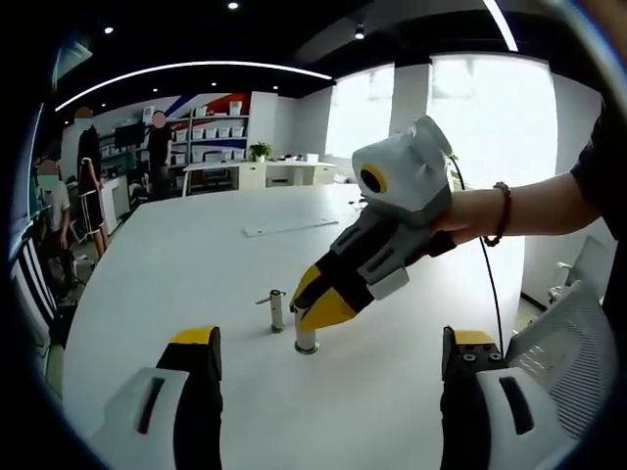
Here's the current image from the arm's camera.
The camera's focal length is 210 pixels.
Compared with the spot at [380, 250], the spot at [168, 190] is farther from the lens by 3.52 metres.
